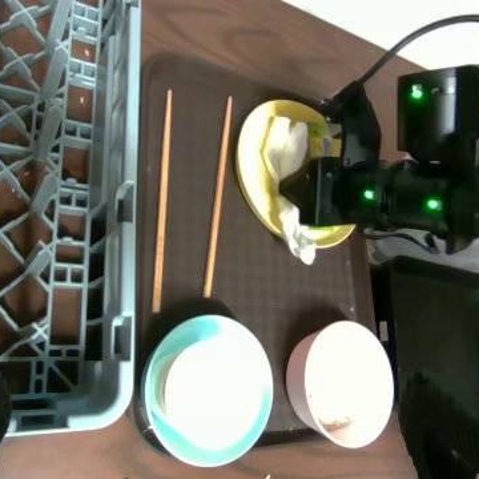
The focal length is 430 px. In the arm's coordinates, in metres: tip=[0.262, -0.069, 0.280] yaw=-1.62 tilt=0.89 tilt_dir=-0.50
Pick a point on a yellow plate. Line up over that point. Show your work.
Yellow plate: pixel (258, 186)
Spot straight below the gripper: (23, 383)
Gap right in the picture ~ 0.220 m
Gap up in the picture ~ 0.212 m
Picture right, in the arm's axes = (cos(yaw), sin(yaw)) = (cos(-1.62), sin(-1.62)) = (-0.049, -0.999)
Picture up, in the arm's axes = (-sin(yaw), cos(yaw)) = (0.999, -0.049)
Move = gap right * picture right + gap up * picture up = 0.220 * (-0.049, -0.999) + 0.212 * (0.999, -0.049) = (0.201, -0.230) m
Goal = tip + move = (0.262, -0.069) + (0.201, -0.230) = (0.463, -0.299) m
Length of the move = sqrt(0.201**2 + (-0.230)**2) = 0.305 m
Lined up before moving (within 0.02 m)? 0.305 >= 0.02, so no
